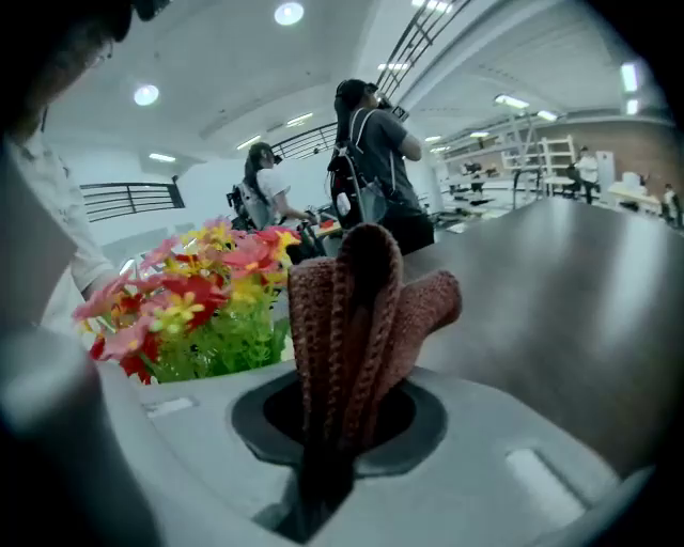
Tell me the distance from the camera to point (404, 194). Answer in centimeters. Answer in JSON.
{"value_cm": 72.6}
